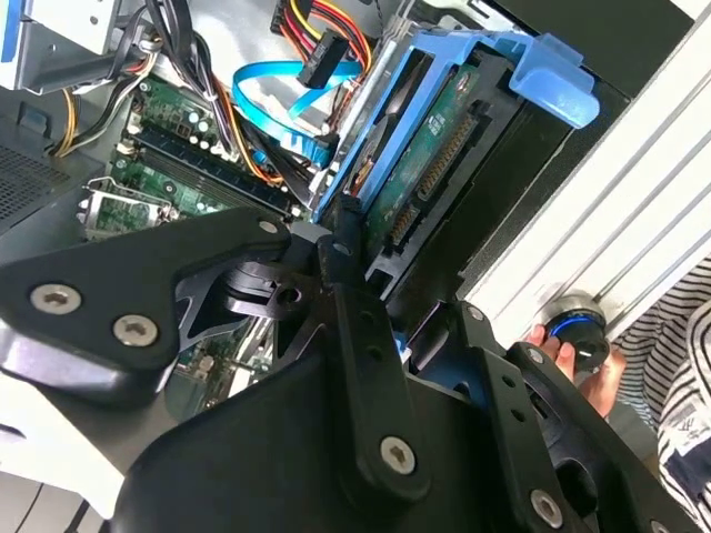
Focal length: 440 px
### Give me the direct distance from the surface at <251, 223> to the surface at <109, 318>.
roughly 4.6 cm

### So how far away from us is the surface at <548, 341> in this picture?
roughly 45.1 cm

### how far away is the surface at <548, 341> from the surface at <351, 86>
roughly 32.6 cm

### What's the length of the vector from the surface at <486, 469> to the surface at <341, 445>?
roughly 2.7 cm

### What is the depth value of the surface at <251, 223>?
roughly 10.7 cm

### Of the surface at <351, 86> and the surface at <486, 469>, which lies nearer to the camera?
the surface at <486, 469>

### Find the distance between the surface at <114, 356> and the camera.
roughly 6.1 cm

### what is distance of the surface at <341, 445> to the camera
roughly 6.6 cm

